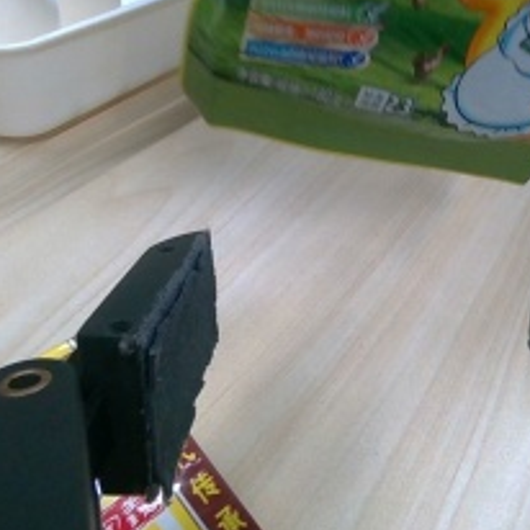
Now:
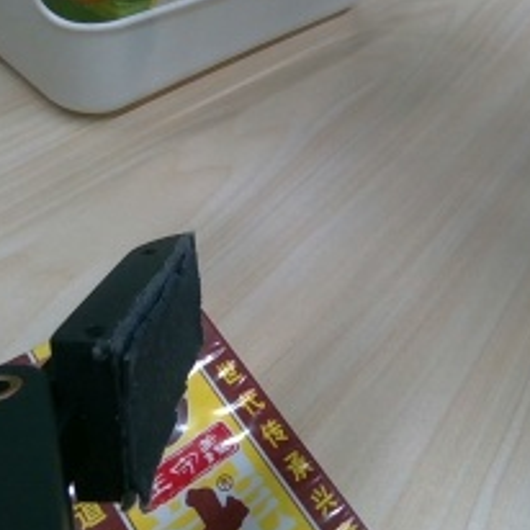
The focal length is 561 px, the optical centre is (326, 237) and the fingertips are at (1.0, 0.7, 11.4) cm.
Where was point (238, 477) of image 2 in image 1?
out of view
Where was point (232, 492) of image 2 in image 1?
out of view
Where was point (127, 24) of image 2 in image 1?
[45, 41]
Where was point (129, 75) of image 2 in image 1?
[56, 95]
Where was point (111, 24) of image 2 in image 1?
[29, 42]
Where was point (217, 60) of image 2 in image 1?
[156, 73]
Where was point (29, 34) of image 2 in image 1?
out of view
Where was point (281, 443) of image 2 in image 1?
[212, 498]
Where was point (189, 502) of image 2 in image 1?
out of view
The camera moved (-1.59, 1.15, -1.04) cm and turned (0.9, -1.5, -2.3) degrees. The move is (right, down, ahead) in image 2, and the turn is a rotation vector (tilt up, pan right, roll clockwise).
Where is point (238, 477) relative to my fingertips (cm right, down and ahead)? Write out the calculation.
Match in image 1: out of view, so can't triangulate
Depth ≈ 14.6 cm
Right of the camera = (x - centre x) * depth / focal length = (238 - 326) * 14.6 / 561 = -2.3 cm
Down from the camera = (y - centre y) * depth / focal length = (477 - 237) * 14.6 / 561 = 6.2 cm
From the fingertips = (right, down, depth) - fingertips = (-2.3, 6.2, 14.6) - (1.0, 0.7, 11.4) = (-3.3, 5.5, 3.2) cm
Between the fingers? no
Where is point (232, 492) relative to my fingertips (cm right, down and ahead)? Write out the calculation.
Match in image 1: out of view, so can't triangulate
Depth ≈ 14.3 cm
Right of the camera = (x - centre x) * depth / focal length = (232 - 326) * 14.3 / 561 = -2.4 cm
Down from the camera = (y - centre y) * depth / focal length = (492 - 237) * 14.3 / 561 = 6.5 cm
From the fingertips = (right, down, depth) - fingertips = (-2.4, 6.5, 14.3) - (1.0, 0.7, 11.4) = (-3.4, 5.8, 2.9) cm
Between the fingers? no
